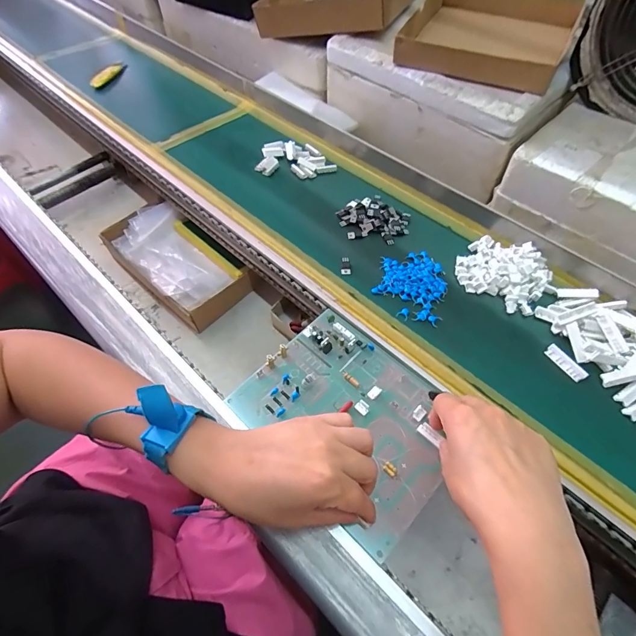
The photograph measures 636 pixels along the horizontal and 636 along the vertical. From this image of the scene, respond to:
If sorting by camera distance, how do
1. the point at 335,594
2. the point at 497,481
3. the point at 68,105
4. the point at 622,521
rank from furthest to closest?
the point at 68,105, the point at 622,521, the point at 335,594, the point at 497,481

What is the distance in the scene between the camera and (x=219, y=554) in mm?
408

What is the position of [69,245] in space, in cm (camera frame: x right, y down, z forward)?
(-29.9, -8.7, 46.9)

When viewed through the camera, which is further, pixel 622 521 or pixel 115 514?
pixel 115 514

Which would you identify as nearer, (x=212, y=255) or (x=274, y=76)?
(x=212, y=255)

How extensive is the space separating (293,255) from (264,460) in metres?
0.25

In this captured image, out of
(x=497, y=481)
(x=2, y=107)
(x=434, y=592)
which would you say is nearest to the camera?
(x=497, y=481)

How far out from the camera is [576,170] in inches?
17.43

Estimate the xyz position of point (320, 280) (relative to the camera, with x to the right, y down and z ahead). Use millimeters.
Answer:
(2, -41, 427)

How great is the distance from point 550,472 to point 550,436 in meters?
0.10

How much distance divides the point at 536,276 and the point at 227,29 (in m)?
0.69

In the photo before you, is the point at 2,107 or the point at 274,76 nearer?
the point at 274,76

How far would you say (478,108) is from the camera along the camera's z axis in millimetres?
480

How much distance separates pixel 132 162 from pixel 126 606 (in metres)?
0.56

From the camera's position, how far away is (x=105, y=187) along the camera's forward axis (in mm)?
698

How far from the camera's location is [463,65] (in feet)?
1.62

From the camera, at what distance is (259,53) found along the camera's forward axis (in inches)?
27.34

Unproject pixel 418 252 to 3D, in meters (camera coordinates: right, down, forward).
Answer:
(0.115, -0.074, 0.443)

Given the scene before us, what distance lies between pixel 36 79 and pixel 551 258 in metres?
0.91

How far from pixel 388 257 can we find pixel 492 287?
0.378ft

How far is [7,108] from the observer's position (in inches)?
36.46

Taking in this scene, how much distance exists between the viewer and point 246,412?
0.36 m

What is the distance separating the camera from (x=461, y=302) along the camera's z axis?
0.41m
